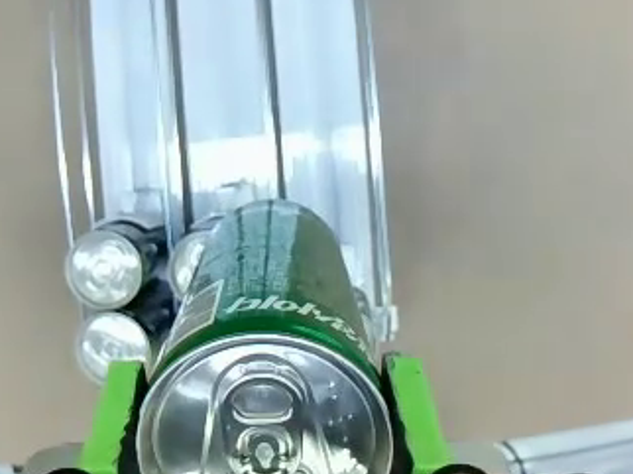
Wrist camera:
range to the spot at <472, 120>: 558 mm.
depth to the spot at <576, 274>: 575 mm.
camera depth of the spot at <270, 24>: 542 mm.
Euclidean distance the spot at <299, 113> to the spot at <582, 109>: 234 mm.
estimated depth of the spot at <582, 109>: 557 mm.
